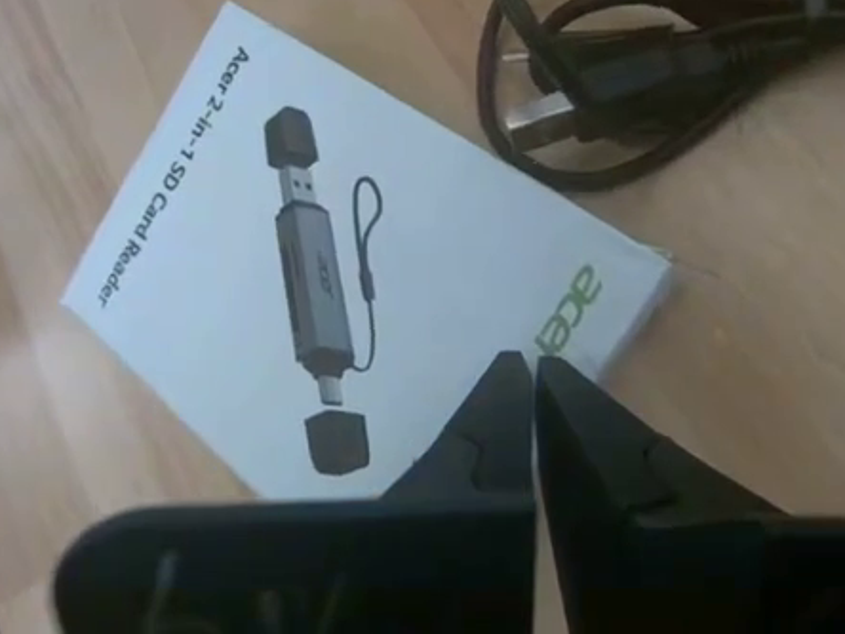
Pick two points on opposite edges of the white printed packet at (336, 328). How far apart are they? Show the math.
Real size ≈ 8.6 cm
Edge pixels: (245, 483), (452, 132)
Size in pixels = √((452 − 245)² + (483 − 132)²) = 407 px
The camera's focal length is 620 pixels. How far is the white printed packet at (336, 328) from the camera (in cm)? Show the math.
Depth = focal length × real size / size in pixels = 620 × 8.6 / 407 = 13.1 cm
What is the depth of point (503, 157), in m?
0.133
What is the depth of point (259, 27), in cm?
14.1
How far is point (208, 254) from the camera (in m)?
0.139
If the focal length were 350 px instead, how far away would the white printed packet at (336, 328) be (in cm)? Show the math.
Depth = focal length × real size / size in pixels = 350 × 8.6 / 407 = 7.4 cm
